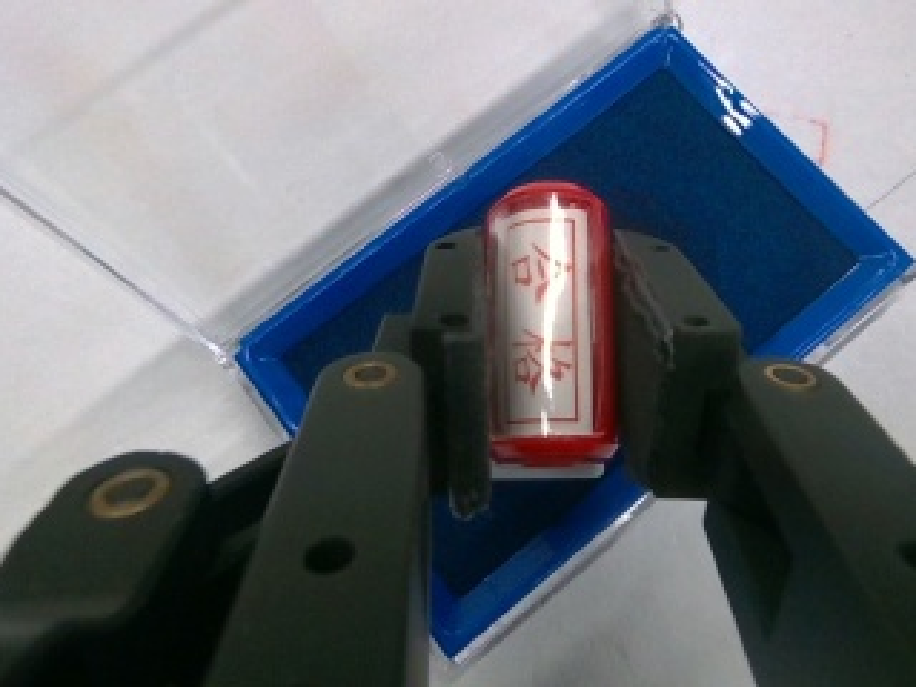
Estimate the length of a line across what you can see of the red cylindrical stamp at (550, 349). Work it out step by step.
Physical size ≈ 4.7 cm
Edge pixels: (546, 184), (554, 464)
Size in the image = √((554 − 546)² + (464 − 184)²) = 280 px
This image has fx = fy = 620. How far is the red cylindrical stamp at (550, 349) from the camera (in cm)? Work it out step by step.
Depth = focal length × physical size ÷ size in the image = 620 × 4.7 ÷ 280 = 10.4 cm
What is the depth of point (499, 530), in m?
0.131
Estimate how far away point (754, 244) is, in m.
0.141
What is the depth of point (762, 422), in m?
0.071
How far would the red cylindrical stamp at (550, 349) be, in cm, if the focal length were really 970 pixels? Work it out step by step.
Depth = focal length × physical size ÷ size in the image = 970 × 4.7 ÷ 280 = 16.3 cm
